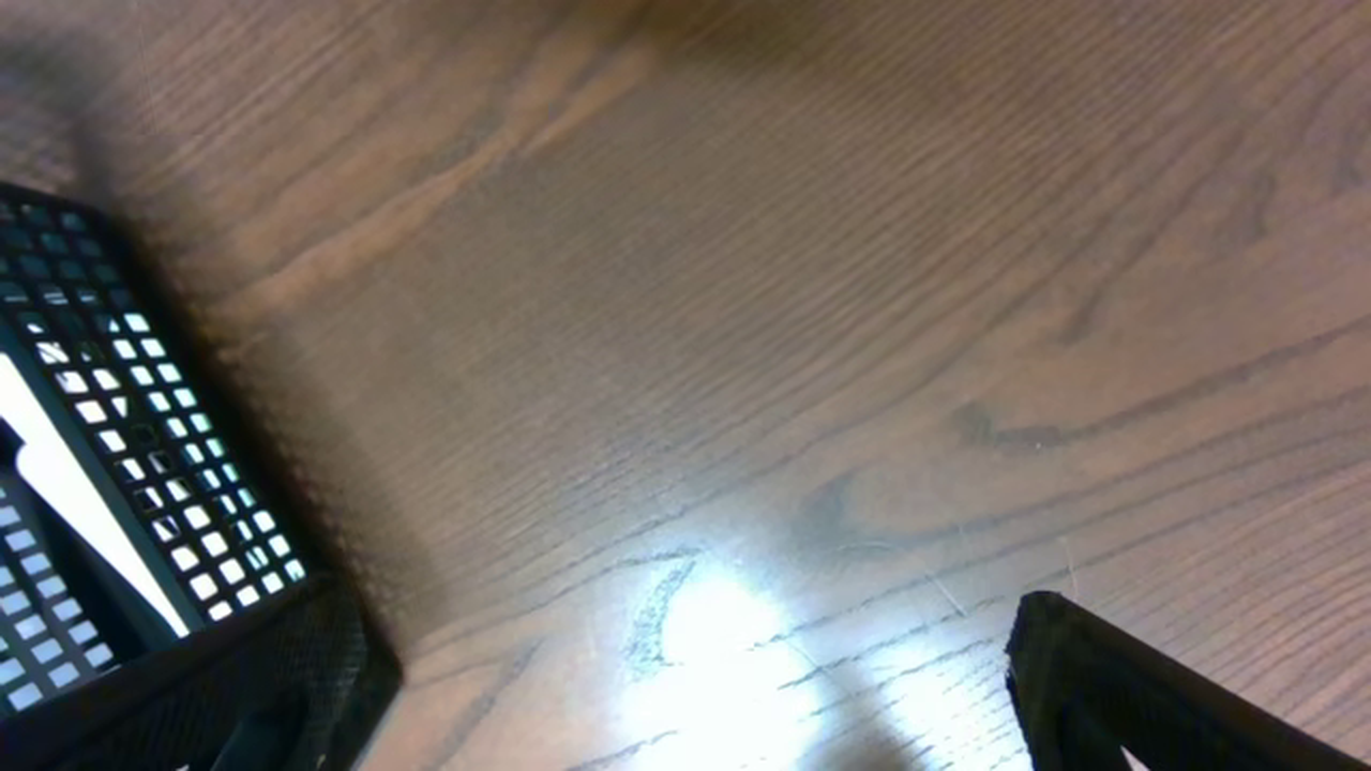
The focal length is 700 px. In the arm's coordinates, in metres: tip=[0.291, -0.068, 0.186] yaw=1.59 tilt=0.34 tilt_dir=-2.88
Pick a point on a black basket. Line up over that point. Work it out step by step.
Black basket: pixel (136, 482)
Where the gripper would land: (723, 421)
Error right in the image ≈ -0.202 m
Error up in the image ≈ -0.014 m
Image right, in the arm's axes = (cos(yaw), sin(yaw)) = (cos(1.59), sin(1.59)) = (-0.019, 1.000)
Image up, in the arm's axes = (-sin(yaw), cos(yaw)) = (-1.000, -0.019)
Move = error right × image right + error up × image up = -0.202 × (-0.019, 1.000) + (-0.014) × (-1.000, -0.019) = (0.018, -0.202) m
Goal = tip + move = (0.291, -0.068) + (0.018, -0.202) = (0.309, -0.270) m
Length of the move = √(0.018² + (-0.202)²) = 0.203 m
Lined up before moving (within 0.02 m)? 0.203 ≥ 0.02, so no
